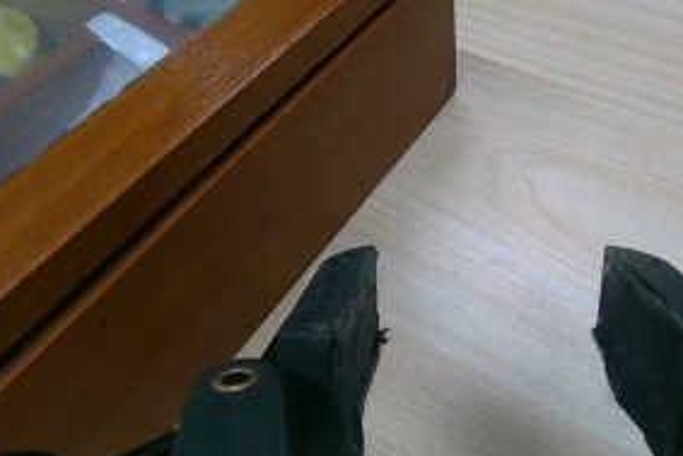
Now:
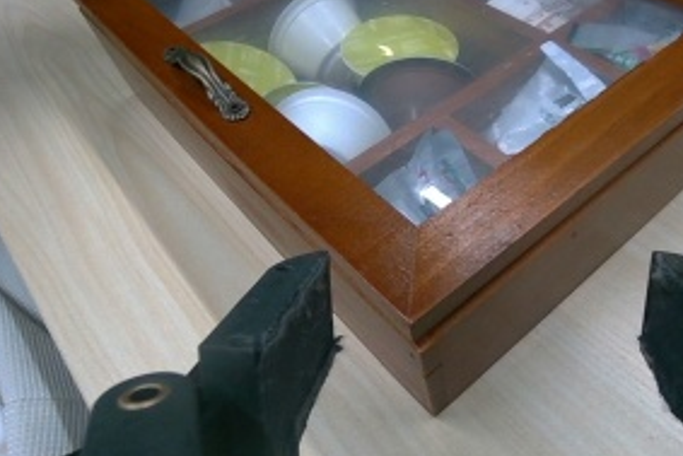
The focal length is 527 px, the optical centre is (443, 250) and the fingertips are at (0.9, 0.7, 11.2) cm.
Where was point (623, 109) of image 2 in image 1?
[154, 106]
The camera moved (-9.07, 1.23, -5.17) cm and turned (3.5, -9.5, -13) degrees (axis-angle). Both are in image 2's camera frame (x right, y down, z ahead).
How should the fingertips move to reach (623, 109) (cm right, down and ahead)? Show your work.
In image 1: (154, 106)
Lens distortion: small
Without the rotation = (154, 106) rotated by (-3.5, 9.5, 13) degrees = (294, 102)
Parallax in x = 294 − 623 = -329 px
Pixels from centre = 294 − 443 = -149 px
Depth = (focal length × move right − pixels from centre × move ahead) ÷ parallax = (527 × (-9.07) − (-149) × (-5.17)) ÷ (-329) = (-4779.89 − 770.33) ÷ (-329) = -5550.22 ÷ (-329) = 16.9 cm
Right of the camera = (x − centre x) × depth ÷ focal length = (623 − 443) × 16.9 ÷ 527 = 5.8 cm
Down from the camera = (y − centre y) × depth ÷ focal length = (109 − 250) × 16.9 ÷ 527 = -4.5 cm
Offset = (right, down, depth) − fingertips = (5.8, -4.5, 16.9) − (0.9, 0.7, 11.2) = (4.9, -5.2, 5.7) cm
Would closing now pinch that exact spot? no
